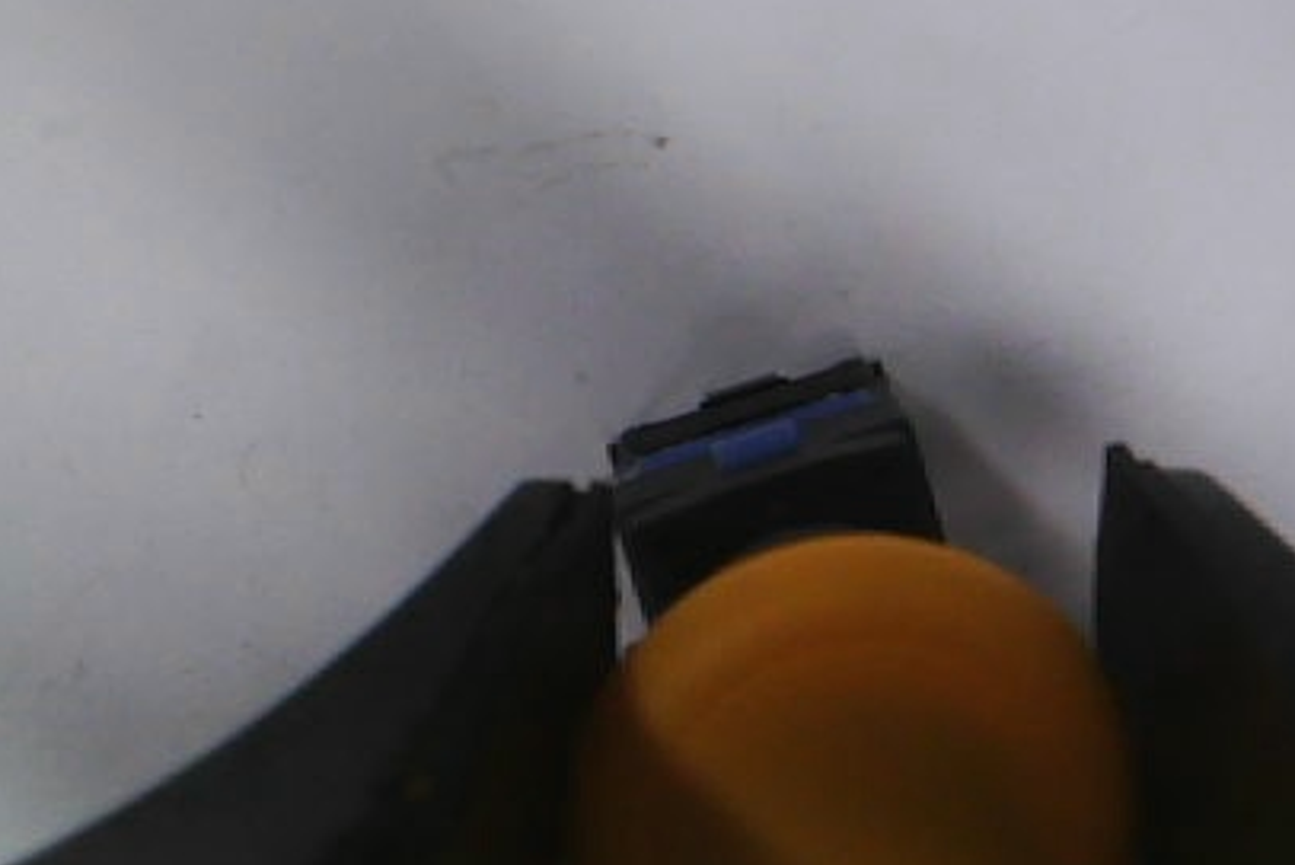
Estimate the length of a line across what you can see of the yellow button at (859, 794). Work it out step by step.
Real span ≈ 3.7 cm
Edges: (578, 794), (1130, 794)
Span in the image = 1130 - 578 = 552 px
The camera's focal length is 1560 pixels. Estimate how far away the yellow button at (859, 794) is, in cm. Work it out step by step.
Distance from the camera = focal length × real span / span in the image = 1560 × 3.7 / 552 = 10.5 cm
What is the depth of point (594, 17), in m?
0.171
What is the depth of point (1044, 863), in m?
0.103
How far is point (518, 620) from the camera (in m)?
0.098
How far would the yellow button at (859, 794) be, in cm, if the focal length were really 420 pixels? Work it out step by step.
Distance from the camera = focal length × real span / span in the image = 420 × 3.7 / 552 = 2.8 cm
